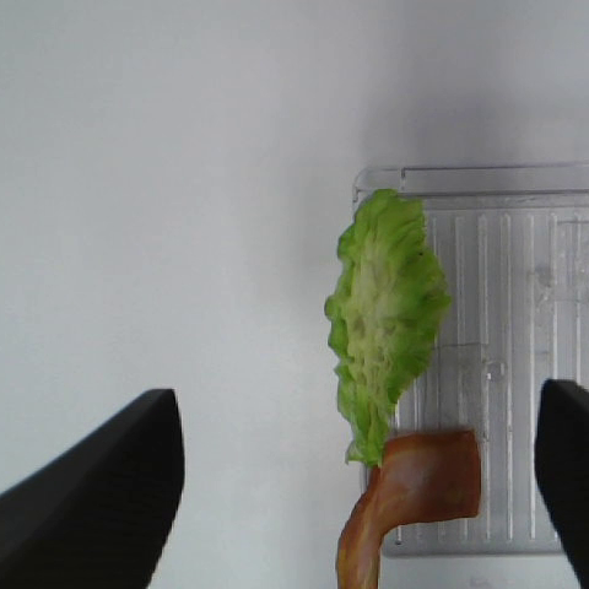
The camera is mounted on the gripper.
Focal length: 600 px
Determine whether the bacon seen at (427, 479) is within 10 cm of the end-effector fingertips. No
